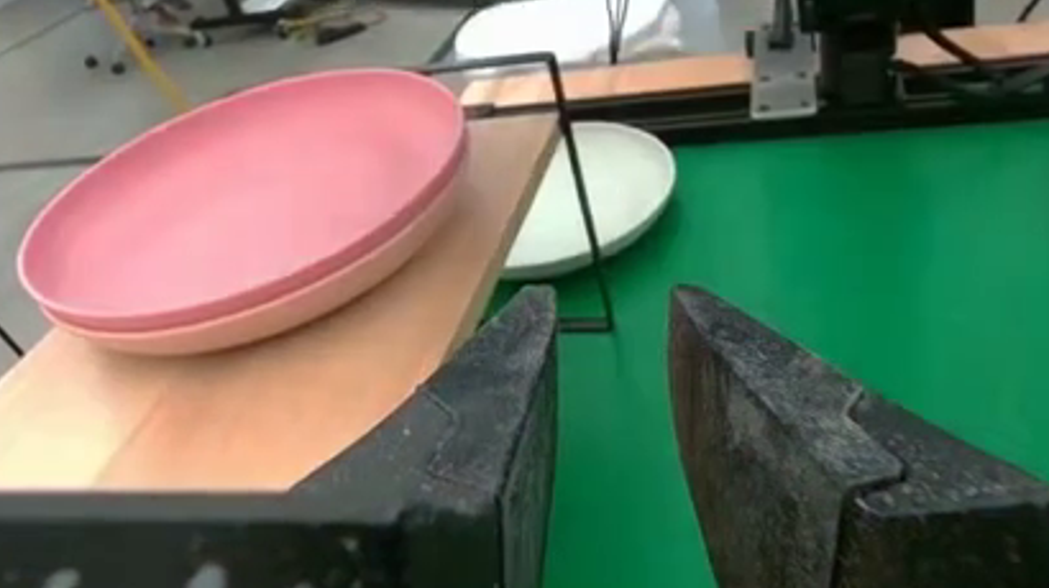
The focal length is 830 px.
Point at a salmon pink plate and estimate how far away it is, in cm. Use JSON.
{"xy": [246, 198], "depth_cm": 38.3}
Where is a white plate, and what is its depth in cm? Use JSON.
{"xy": [628, 167], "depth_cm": 64.1}
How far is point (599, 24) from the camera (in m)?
1.484
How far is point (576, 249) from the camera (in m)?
0.566
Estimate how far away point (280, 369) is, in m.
0.307
